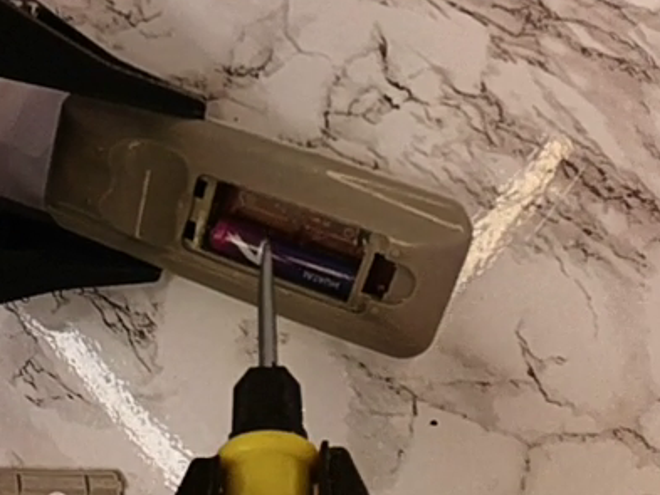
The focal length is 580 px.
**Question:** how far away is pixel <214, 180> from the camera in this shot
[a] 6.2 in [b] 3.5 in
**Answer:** a

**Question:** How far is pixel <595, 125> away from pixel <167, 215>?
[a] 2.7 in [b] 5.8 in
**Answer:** b

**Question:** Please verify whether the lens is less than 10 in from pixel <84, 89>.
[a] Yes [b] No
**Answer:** a

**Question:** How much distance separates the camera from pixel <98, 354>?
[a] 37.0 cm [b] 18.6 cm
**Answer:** b

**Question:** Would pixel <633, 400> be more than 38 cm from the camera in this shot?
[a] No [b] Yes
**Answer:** a

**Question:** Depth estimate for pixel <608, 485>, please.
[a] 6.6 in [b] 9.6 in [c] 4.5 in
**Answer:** a

